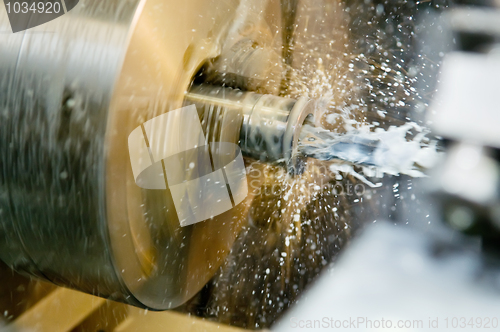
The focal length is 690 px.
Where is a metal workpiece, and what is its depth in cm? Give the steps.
Location: (254, 120)
Edges: (186, 96), (298, 136)
Span in the image = √((298 − 186)² + (136 − 96)²) = 119 px
Real span ≈ 7.5 cm
Depth = focal length × real span / span in the image = 690 × 7.5 / 119 = 43.5 cm
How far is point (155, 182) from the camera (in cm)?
40.2
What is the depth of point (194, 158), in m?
0.423
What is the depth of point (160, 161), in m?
0.400
